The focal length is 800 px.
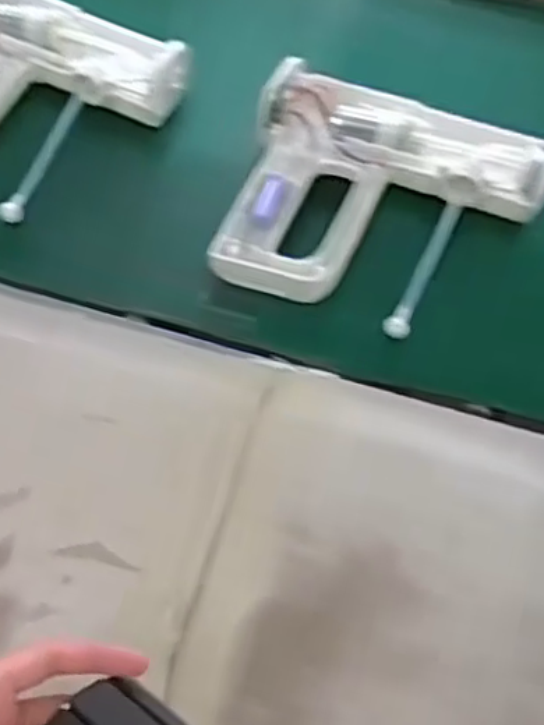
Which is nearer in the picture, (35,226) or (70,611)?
(70,611)

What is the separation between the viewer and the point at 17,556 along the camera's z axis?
481 mm

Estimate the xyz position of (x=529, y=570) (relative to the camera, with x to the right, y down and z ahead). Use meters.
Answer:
(0.157, 0.131, 0.488)

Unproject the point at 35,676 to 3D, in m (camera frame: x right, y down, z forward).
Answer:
(-0.109, 0.144, 0.339)

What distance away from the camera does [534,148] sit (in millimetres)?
633

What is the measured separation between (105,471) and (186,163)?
0.899 ft

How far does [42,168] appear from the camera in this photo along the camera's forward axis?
64.8 centimetres

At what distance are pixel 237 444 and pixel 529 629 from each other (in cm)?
21.4

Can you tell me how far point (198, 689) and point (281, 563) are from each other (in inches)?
3.58

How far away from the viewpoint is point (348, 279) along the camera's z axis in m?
0.607

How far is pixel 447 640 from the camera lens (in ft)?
1.522

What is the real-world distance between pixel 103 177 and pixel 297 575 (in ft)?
1.169

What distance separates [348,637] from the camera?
0.456 metres

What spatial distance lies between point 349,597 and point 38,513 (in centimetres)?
20.5

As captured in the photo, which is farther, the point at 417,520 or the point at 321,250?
the point at 321,250

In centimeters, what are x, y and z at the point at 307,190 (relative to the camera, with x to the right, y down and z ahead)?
(2.3, -11.8, 62.5)

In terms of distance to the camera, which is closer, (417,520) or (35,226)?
(417,520)

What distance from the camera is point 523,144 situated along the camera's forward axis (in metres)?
0.635

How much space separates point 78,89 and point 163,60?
0.070 meters

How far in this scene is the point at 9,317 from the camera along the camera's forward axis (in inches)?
22.19

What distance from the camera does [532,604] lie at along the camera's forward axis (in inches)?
18.84
